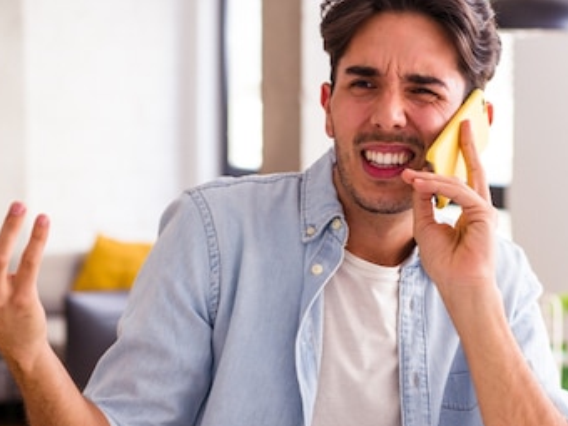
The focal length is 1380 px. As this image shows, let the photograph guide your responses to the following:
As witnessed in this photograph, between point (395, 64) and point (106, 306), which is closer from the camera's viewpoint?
point (395, 64)

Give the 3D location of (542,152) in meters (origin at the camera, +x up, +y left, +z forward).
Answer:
(0.22, -0.97, 5.18)

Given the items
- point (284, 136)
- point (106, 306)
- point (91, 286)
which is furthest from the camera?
point (91, 286)

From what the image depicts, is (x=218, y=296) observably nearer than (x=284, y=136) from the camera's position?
Yes

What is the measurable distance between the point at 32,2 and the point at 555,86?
3116mm

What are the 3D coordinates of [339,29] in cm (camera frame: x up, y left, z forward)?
(24, -7, 178)

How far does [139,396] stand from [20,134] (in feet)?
18.1

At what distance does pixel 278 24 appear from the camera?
4022 mm

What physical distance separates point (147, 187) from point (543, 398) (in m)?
6.06

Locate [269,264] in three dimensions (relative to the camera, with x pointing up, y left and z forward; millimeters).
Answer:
(-66, 18, 1746)

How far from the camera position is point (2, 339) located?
4.67 feet

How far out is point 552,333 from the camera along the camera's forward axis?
13.6 ft

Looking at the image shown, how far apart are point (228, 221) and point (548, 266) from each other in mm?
3609

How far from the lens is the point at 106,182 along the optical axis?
7421 millimetres

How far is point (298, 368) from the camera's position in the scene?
170 cm

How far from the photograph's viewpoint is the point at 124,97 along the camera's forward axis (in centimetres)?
741

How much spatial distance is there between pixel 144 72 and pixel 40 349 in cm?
611

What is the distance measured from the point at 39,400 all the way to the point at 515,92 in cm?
403

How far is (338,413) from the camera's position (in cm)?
172

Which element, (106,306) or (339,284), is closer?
(339,284)

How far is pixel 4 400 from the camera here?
616 cm

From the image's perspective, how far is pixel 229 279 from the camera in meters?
1.73

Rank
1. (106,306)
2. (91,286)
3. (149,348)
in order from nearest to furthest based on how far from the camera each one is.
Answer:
(149,348) → (106,306) → (91,286)
